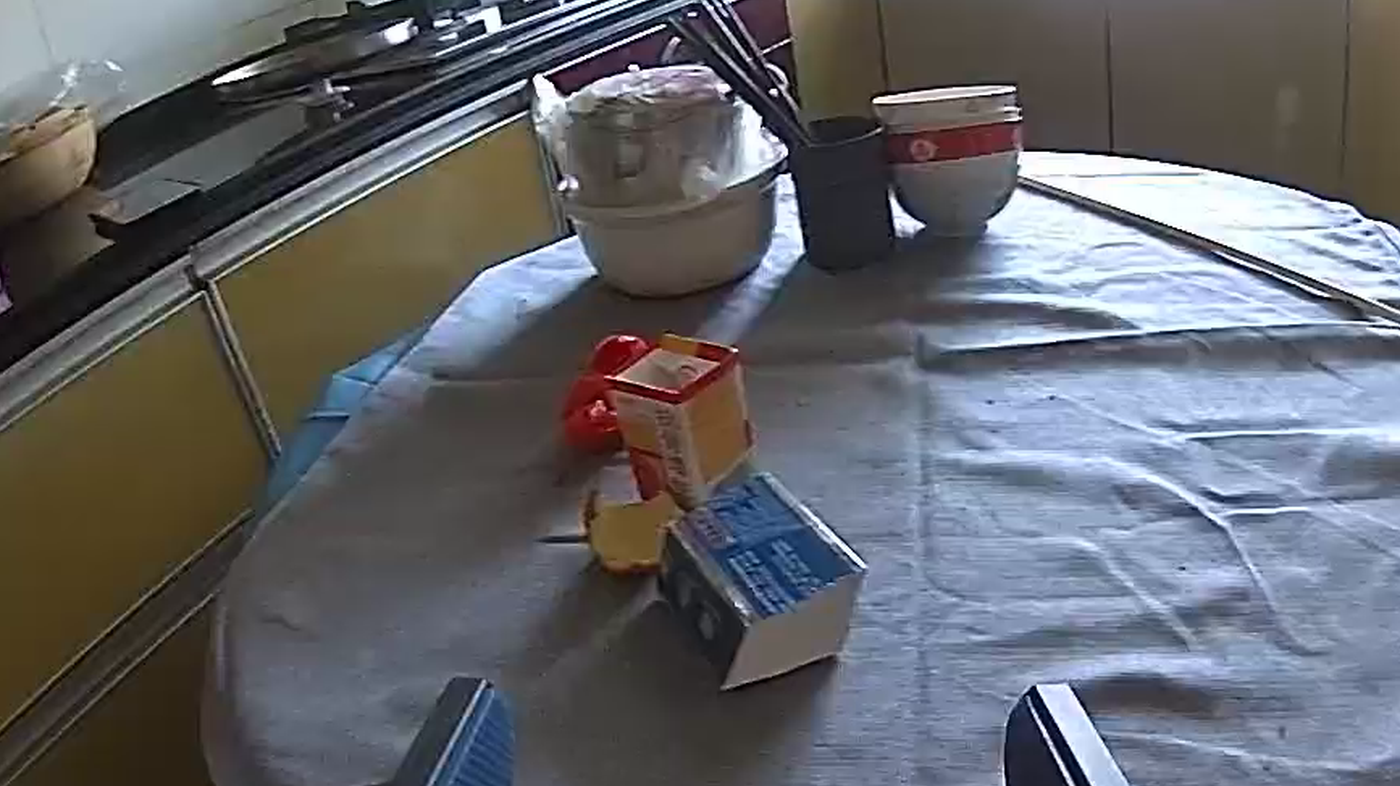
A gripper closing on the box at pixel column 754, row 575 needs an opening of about 7.4 cm.
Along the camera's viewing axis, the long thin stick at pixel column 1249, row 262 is 66.3 cm out.
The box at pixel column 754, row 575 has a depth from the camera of 41.2 cm.
